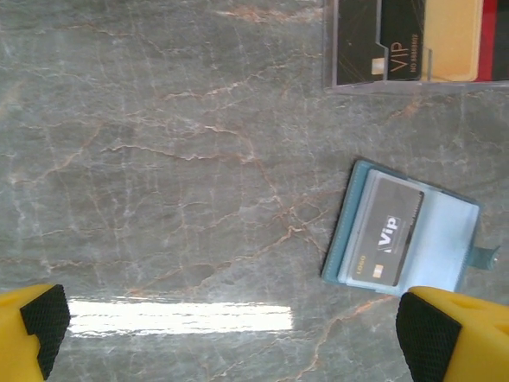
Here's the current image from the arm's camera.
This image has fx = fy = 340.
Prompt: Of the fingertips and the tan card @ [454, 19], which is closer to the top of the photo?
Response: The tan card @ [454, 19] is closer to the top edge than the fingertips.

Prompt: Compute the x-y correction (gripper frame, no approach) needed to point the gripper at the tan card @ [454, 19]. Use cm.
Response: Aligning the claw with the tan card @ [454, 19] in the tool frame takes 15.1 centimeters to the right and 6.8 centimeters up.

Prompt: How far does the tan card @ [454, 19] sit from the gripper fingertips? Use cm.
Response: The gap between the jaw tips and the tan card @ [454, 19] is about 25.1 centimeters.

